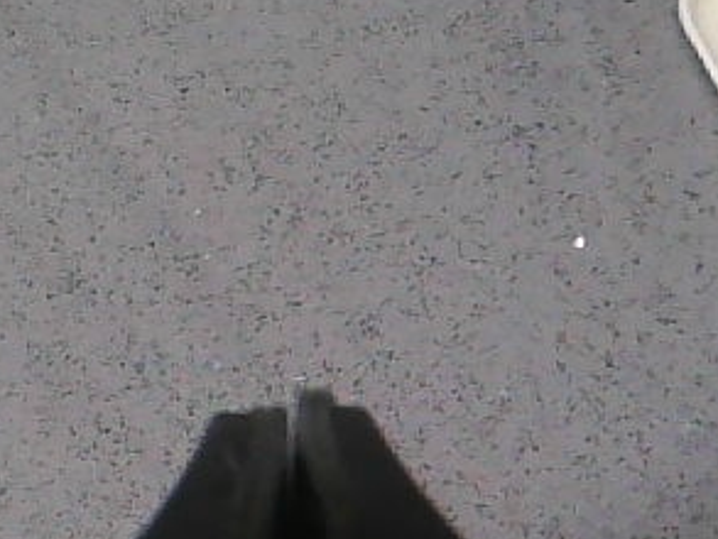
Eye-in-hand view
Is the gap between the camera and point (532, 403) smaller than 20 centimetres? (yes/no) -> No.
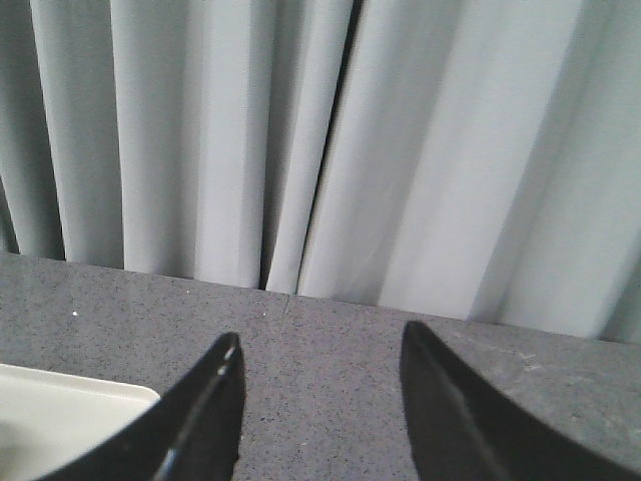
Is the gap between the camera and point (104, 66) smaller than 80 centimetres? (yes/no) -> Yes.
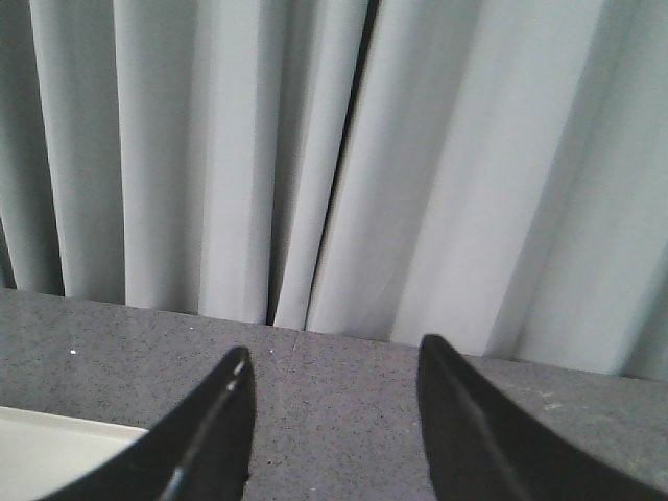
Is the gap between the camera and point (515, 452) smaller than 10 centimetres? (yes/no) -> Yes.
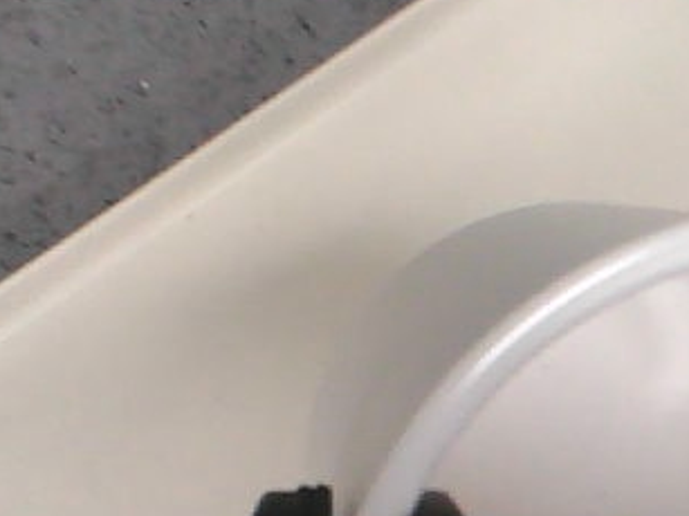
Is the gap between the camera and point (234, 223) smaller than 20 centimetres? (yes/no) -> No.
